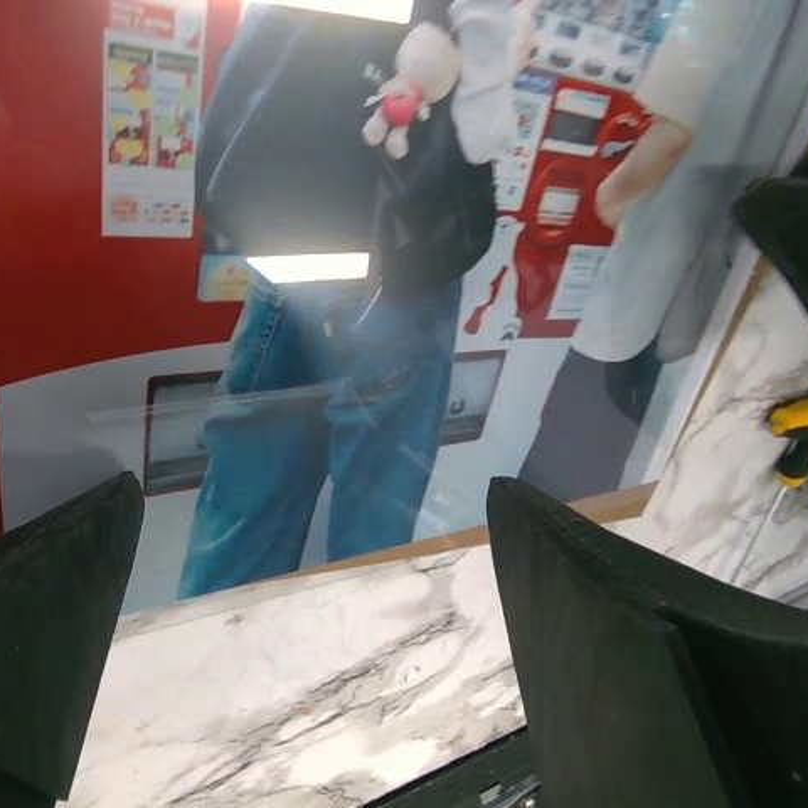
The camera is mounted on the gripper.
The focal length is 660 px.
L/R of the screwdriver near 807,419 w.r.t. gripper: Right
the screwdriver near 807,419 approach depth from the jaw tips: 0.126 m
